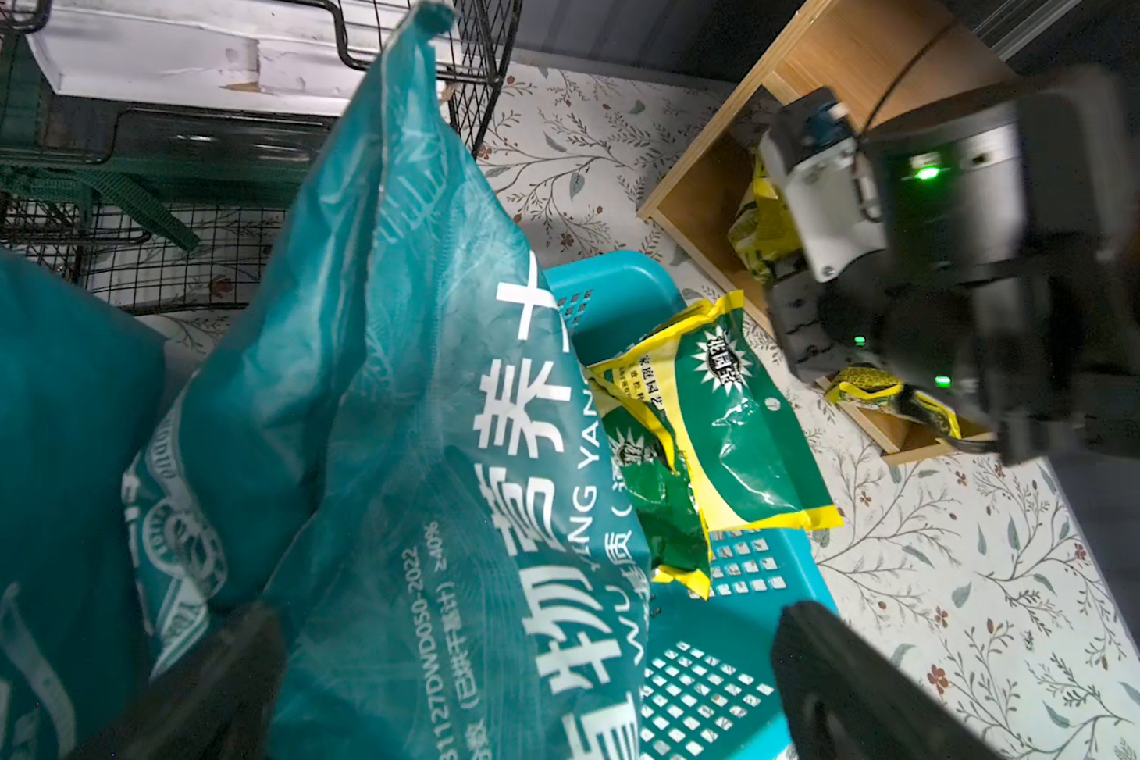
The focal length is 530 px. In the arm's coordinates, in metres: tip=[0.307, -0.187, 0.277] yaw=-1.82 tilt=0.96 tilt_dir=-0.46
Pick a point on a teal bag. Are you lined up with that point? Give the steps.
Teal bag: pixel (483, 613)
Where the gripper would land if lowered straight down: (477, 623)
Offset right in the picture ≈ 0.001 m
Offset up in the picture ≈ 0.002 m
Picture right, in the arm's axes = (cos(yaw), sin(yaw)) = (cos(-1.82), sin(-1.82)) = (-0.247, -0.969)
Picture up, in the arm's axes = (-sin(yaw), cos(yaw)) = (0.969, -0.247)
Move = offset right × picture right + offset up × picture up = 0.001 × (-0.247, -0.969) + 0.002 × (0.969, -0.247) = (0.002, -0.001) m
Target = tip + move = (0.307, -0.187) + (0.002, -0.001) = (0.309, -0.188) m
Distance to move = √(0.002² + (-0.001)²) = 0.002 m
Lined up (within 0.02 m)? 0.002 < 0.02, so yes
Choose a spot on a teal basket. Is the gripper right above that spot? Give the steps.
Teal basket: pixel (712, 708)
Where the gripper would land if lowered straight down: (477, 623)
Offset right in the picture ≈ 0.167 m
Offset up in the picture ≈ -0.043 m
Picture right, in the arm's axes = (cos(yaw), sin(yaw)) = (cos(-1.82), sin(-1.82)) = (-0.247, -0.969)
Picture up, in the arm's axes = (-sin(yaw), cos(yaw)) = (0.969, -0.247)
Move = offset right × picture right + offset up × picture up = 0.167 × (-0.247, -0.969) + (-0.043) × (0.969, -0.247) = (-0.083, -0.151) m
Target = tip + move = (0.307, -0.187) + (-0.083, -0.151) = (0.224, -0.338) m
Distance to move = √((-0.083)² + (-0.151)²) = 0.172 m
Lined up (within 0.02 m)? 0.172 ≥ 0.02, so no
